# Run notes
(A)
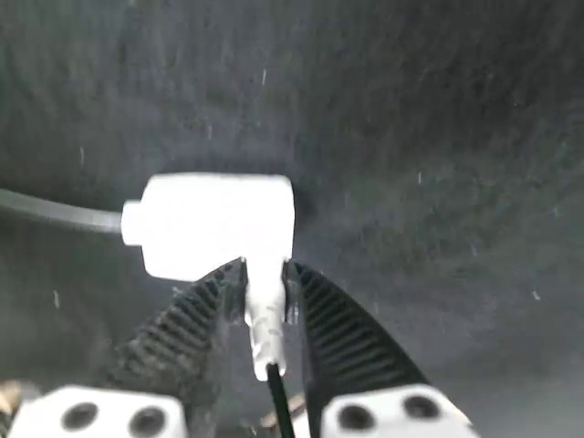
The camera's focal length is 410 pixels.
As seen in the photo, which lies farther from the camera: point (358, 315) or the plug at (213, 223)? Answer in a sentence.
Between point (358, 315) and the plug at (213, 223), the more distant from the lens is the plug at (213, 223).

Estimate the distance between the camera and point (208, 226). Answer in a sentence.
The camera is separated from point (208, 226) by 0.131 m.

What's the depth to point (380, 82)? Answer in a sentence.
The z-distance from the camera to point (380, 82) is 0.117 m.

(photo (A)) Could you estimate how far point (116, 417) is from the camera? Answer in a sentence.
From the lens, point (116, 417) is about 0.073 m away.

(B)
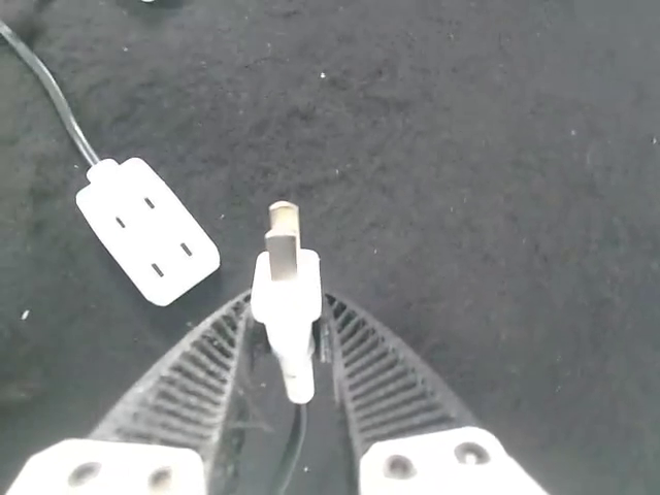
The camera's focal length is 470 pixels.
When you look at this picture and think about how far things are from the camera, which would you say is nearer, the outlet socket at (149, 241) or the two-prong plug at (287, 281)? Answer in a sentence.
Checking the outlet socket at (149, 241) against the two-prong plug at (287, 281), the one with less depth is the two-prong plug.

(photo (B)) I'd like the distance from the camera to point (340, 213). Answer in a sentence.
Point (340, 213) sits 0.197 m from the camera.

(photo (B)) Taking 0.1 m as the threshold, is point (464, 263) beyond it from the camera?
Yes

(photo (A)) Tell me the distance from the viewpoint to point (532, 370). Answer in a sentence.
The camera is separated from point (532, 370) by 0.231 m.

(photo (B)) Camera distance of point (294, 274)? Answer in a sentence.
As far as I can tell, point (294, 274) is 0.113 m from the camera.

